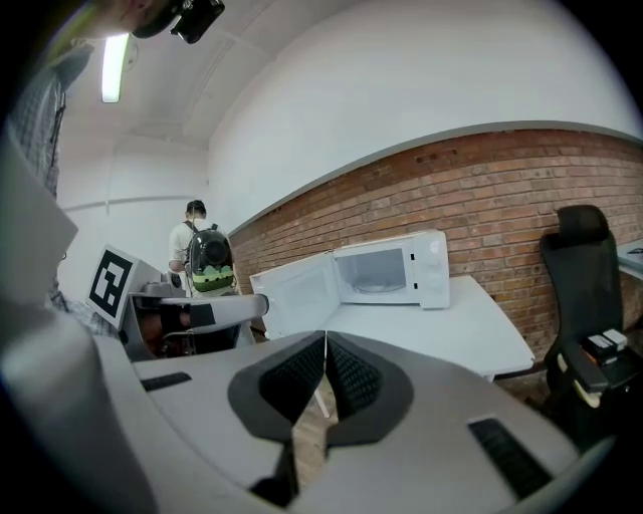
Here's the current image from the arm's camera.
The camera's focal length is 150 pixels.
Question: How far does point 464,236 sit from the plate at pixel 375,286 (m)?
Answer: It's about 0.521 m.

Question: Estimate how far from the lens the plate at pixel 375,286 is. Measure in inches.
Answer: Somewhere near 27.0 in.

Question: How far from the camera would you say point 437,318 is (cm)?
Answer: Approximately 39.6 cm.

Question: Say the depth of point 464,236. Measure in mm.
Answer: Point 464,236 sits about 585 mm away.

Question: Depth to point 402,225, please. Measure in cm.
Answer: 76.2 cm from the camera.

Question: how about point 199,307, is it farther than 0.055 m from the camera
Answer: Yes

